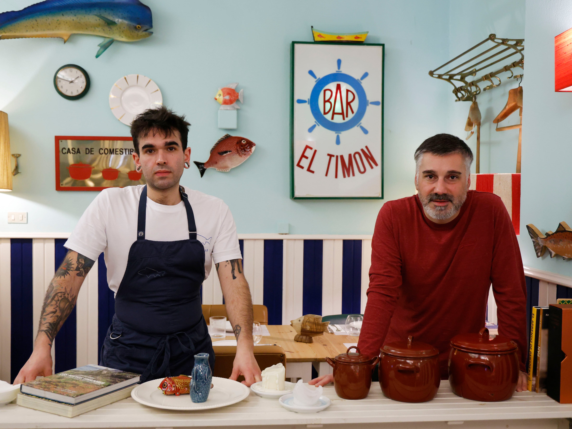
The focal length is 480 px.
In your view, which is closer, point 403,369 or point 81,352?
point 403,369

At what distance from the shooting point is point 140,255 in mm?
1770

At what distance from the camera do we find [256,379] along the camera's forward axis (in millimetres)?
1486

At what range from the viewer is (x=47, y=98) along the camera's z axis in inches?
140

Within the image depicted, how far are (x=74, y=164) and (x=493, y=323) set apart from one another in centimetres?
311

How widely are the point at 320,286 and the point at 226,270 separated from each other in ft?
6.35

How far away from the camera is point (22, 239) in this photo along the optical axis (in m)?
3.53

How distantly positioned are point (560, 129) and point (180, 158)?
161 cm

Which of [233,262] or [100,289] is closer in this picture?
[233,262]

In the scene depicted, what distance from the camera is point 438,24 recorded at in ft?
12.5

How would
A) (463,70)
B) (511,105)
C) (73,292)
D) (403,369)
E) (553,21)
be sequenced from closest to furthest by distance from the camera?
1. (403,369)
2. (73,292)
3. (553,21)
4. (511,105)
5. (463,70)

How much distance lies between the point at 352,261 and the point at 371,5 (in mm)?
2021

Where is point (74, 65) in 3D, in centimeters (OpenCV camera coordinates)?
(-156, -110, 354)

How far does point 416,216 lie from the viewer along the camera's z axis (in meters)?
1.72

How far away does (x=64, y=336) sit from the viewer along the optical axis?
3.56 m

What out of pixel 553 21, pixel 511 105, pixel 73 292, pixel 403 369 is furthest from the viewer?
pixel 511 105

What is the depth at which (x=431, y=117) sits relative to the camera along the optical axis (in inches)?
151

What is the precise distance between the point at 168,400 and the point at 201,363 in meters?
0.13

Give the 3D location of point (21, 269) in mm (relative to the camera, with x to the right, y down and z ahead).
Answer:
(-1944, 401, 3529)

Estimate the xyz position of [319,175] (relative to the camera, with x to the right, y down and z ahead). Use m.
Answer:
(0.26, -0.31, 3.69)

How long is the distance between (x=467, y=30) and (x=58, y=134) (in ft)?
10.3

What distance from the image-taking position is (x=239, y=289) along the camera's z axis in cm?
185
